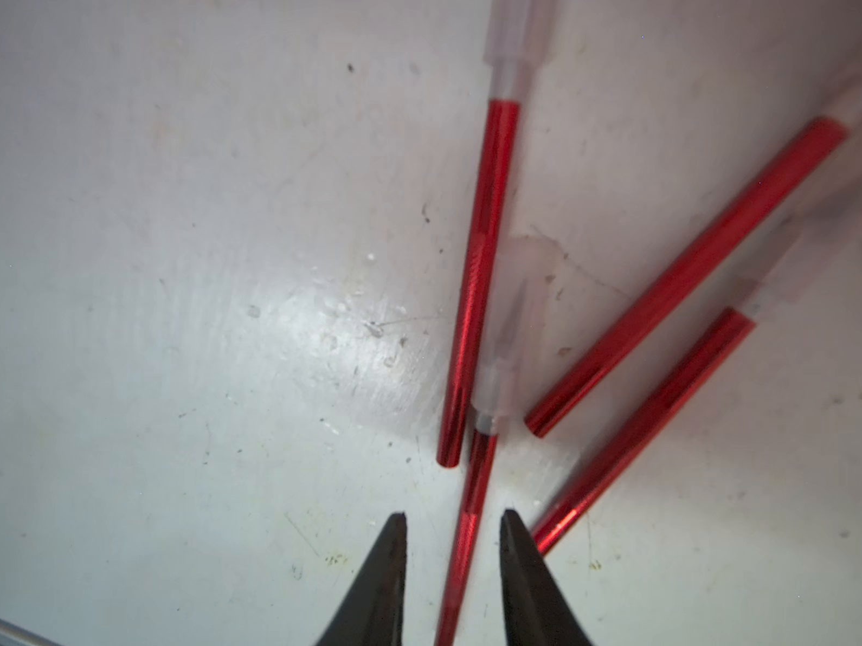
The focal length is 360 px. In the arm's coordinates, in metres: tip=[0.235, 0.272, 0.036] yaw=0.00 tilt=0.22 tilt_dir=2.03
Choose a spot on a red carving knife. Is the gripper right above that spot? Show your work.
Red carving knife: pixel (469, 535)
Where the gripper would land: (465, 471)
Error right in the image ~ 0.001 m
Error up in the image ~ -0.025 m
Image right, in the arm's axes = (cos(yaw), sin(yaw)) = (cos(0.00), sin(0.00)) = (1.000, 0.000)
Image up, in the arm's axes = (-sin(yaw), cos(yaw)) = (0.000, 1.000)
Move = error right * image right + error up * image up = 0.001 * (1.000, 0.000) + (-0.025) * (0.000, 1.000) = (0.001, -0.025) m
Goal = tip + move = (0.235, 0.272) + (0.001, -0.025) = (0.236, 0.247) m
Distance to move = sqrt(0.001**2 + (-0.025)**2) = 0.025 m
Lined up (within 0.02 m)? 0.025 >= 0.02, so no
